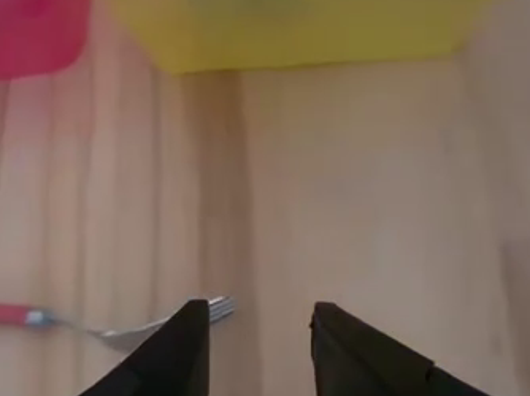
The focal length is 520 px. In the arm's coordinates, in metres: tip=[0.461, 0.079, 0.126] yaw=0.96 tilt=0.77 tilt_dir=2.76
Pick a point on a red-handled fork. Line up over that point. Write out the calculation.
Red-handled fork: pixel (18, 316)
Going straight down, the gripper lands at: (313, 393)
Gap right in the picture ~ -0.138 m
Gap up in the picture ~ 0.037 m
Picture right, in the arm's axes = (cos(yaw), sin(yaw)) = (cos(0.96), sin(0.96)) = (0.574, 0.819)
Picture up, in the arm's axes = (-sin(yaw), cos(yaw)) = (-0.819, 0.574)
Move = gap right * picture right + gap up * picture up = -0.138 * (0.574, 0.819) + 0.037 * (-0.819, 0.574) = (-0.110, -0.092) m
New position = tip + move = (0.461, 0.079) + (-0.110, -0.092) = (0.351, -0.013) m
Length of the move = sqrt((-0.110)**2 + (-0.092)**2) = 0.143 m
Lined up to begin with (within 0.02 m)? 0.143 >= 0.02, so no
